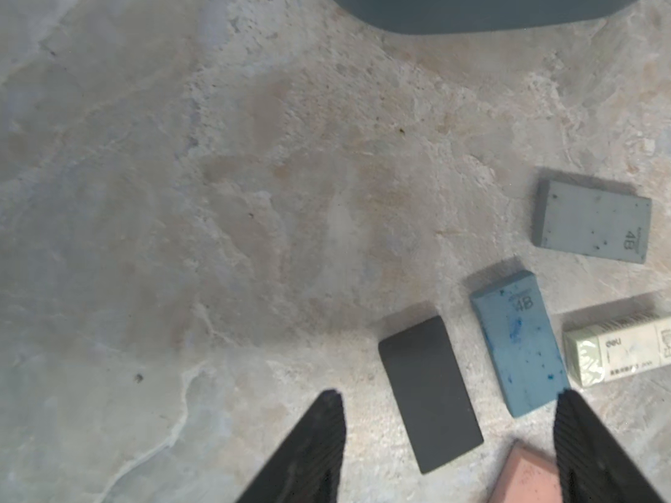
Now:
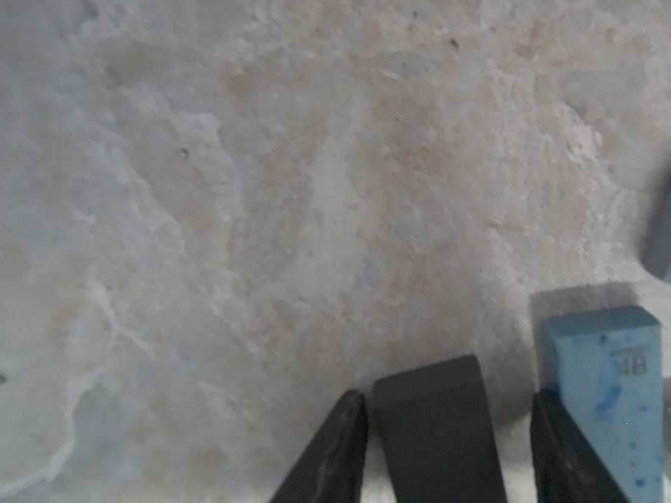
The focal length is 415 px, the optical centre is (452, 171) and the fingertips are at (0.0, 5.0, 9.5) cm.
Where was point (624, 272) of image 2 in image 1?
[522, 249]
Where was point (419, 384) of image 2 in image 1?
[407, 340]
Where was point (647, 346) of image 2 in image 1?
[529, 289]
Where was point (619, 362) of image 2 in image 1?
[515, 303]
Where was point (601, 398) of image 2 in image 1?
[511, 328]
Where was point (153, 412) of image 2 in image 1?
[238, 386]
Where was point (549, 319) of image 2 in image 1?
[481, 286]
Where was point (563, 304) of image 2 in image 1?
[489, 275]
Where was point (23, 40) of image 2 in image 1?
[154, 163]
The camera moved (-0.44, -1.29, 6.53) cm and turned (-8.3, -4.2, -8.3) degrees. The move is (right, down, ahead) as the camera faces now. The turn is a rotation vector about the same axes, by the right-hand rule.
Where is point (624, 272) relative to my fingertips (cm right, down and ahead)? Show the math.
Same point in image 1: (522, 249)
Lens distortion: small
Without the rotation = (522, 249) rotated by (8.3, 4.2, 8.3) degrees = (544, 200)
Disparity in x = 544 - 624 = -80 px
Pixels from centre = 544 - 452 = 92 px
Depth = (focal length × move right - pixels from centre × move ahead) / disparity = (415 × (-0.44) - 92 × 6.53) / (-80) = (-182.6 - 600.76) / (-80) = -783.36 / (-80) = 9.8 cm
Right of the camera = (x - centre x) × depth / focal length = (624 - 452) × 9.8 / 415 = 4.1 cm
Down from the camera = (y - centre y) × depth / focal length = (272 - 171) × 9.8 / 415 = 2.4 cm
Offset = (right, down, depth) - fingertips = (4.1, 2.4, 9.8) - (0.0, 5.0, 9.5) = (4.1, -2.6, 0.3) cm
Would closing now pinch that exact spot? no
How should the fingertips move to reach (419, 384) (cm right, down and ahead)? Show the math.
Same point in image 1: (407, 340)
Lens distortion: small
Without the rotation = (407, 340) rotated by (8.3, 4.2, 8.3) degrees = (420, 267)
Disparity in y = 267 - 384 = -117 px
Pixels from centre = 267 - 171 = 96 px
Depth = (focal length × move down - pixels from centre × move ahead) / disparity = (415 × (-1.29) - 96 × 6.53) / (-117) = (-535.35 - 626.88) / (-117) = -1162.23 / (-117) = 9.9 cm
Right of the camera ≈ -0.8 cm
Down from the camera ≈ 4.8 cm
Offset = (right, down, depth) - fingertips = (-0.8, 4.8, 9.9) - (0.0, 5.0, 9.5) = (-0.8, -0.2, 0.4) cm
Would closing now pinch that exact spot? yes
